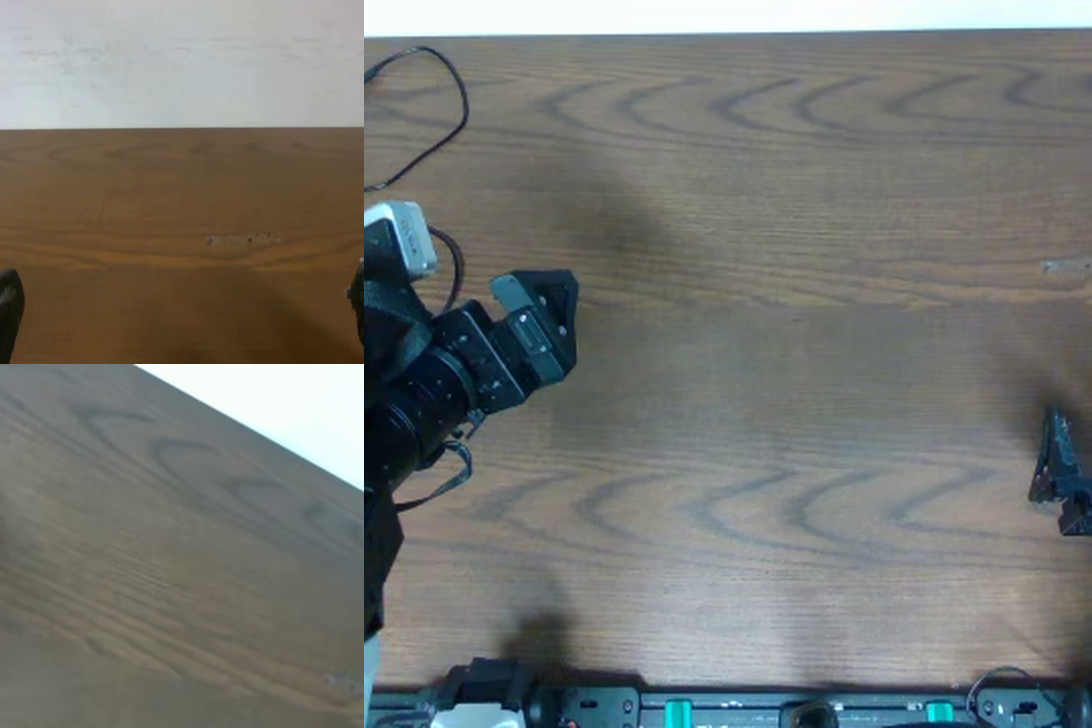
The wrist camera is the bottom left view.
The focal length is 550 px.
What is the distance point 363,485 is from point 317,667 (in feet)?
1.034

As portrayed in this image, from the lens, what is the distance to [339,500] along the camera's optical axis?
2.634ft

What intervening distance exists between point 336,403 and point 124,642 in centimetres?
40.5

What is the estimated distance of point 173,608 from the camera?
0.548m

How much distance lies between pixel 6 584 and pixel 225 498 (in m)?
0.300

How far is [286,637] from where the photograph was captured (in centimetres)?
63.3

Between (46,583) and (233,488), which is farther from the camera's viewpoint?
(233,488)

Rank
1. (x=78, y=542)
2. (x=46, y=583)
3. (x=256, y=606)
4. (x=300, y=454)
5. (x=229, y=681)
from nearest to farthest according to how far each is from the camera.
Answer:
1. (x=46, y=583)
2. (x=78, y=542)
3. (x=229, y=681)
4. (x=256, y=606)
5. (x=300, y=454)

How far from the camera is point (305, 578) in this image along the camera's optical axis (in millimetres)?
692

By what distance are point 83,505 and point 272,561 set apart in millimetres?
249

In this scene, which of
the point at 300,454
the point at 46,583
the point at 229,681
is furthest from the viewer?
the point at 300,454

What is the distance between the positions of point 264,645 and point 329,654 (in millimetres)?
105

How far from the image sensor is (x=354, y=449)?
77.4 cm

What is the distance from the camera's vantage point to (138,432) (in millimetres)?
610

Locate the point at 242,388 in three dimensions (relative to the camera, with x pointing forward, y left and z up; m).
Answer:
(0.682, -0.070, 0.185)

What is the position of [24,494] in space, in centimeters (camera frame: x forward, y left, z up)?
(49.1, 14.3, 4.6)

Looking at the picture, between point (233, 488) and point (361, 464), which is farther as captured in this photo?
point (361, 464)

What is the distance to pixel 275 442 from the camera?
2.492ft

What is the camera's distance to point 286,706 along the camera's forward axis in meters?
0.593

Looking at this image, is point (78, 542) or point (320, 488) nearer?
point (78, 542)

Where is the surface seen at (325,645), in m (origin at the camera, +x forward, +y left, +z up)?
(0.669, -0.169, -0.120)

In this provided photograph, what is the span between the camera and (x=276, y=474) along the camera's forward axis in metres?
0.734

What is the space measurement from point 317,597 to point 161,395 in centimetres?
30.5
